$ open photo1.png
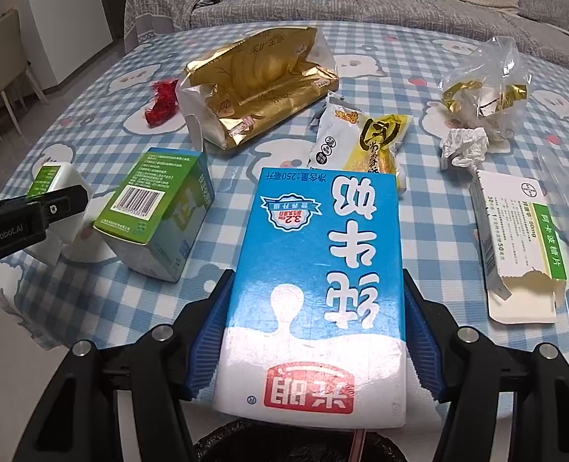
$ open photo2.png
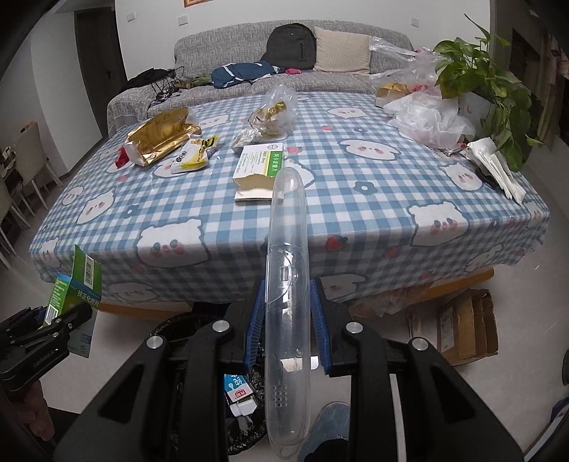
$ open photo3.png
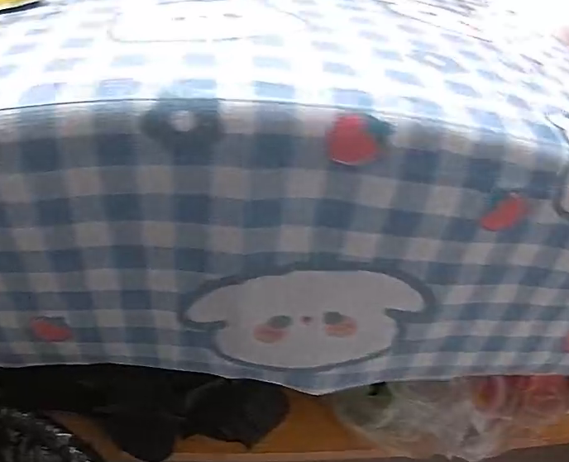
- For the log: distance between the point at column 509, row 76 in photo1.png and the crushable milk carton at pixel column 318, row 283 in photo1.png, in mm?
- 262 millimeters
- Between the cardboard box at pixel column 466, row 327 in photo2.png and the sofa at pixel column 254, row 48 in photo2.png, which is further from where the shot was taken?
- the sofa
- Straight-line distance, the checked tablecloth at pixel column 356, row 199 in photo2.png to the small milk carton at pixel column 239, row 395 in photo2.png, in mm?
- 529 millimeters
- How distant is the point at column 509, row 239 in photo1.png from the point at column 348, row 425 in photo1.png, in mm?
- 152 millimeters
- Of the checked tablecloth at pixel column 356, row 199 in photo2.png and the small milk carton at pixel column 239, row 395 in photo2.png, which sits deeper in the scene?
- the small milk carton
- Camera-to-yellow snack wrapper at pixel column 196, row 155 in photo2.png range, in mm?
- 347 millimeters
